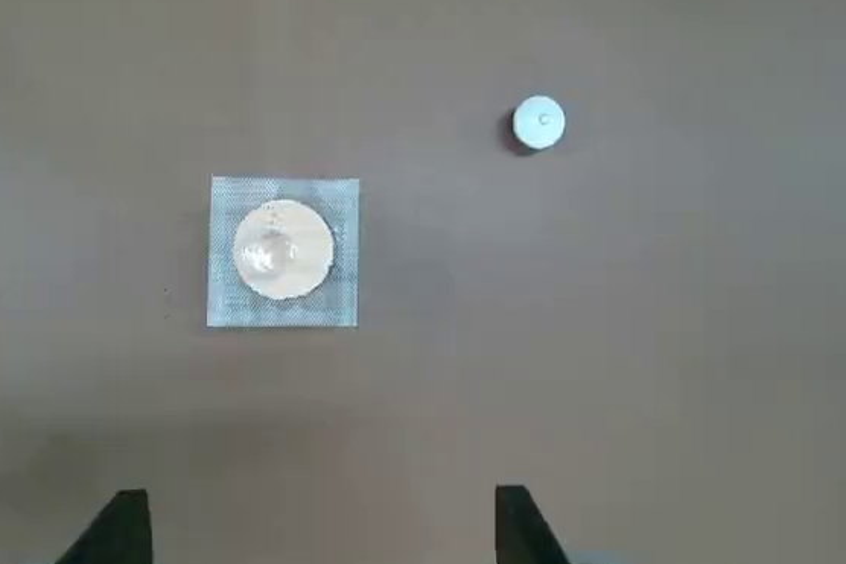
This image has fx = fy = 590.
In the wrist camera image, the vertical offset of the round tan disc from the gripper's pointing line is 52 millimetres up.
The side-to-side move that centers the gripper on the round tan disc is 57 millimetres to the left.
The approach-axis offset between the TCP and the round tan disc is 344 millimetres.
